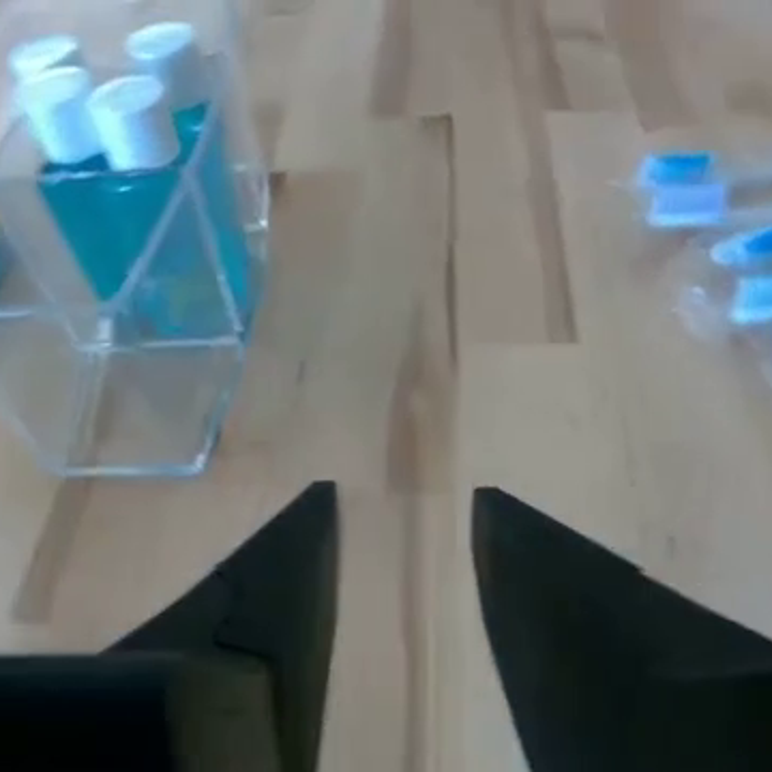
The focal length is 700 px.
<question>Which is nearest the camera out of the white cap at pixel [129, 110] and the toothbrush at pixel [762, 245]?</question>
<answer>the white cap</answer>
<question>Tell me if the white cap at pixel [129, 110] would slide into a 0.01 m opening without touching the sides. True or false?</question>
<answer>false</answer>
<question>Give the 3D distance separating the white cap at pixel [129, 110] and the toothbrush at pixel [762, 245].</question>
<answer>around 22.4 cm</answer>
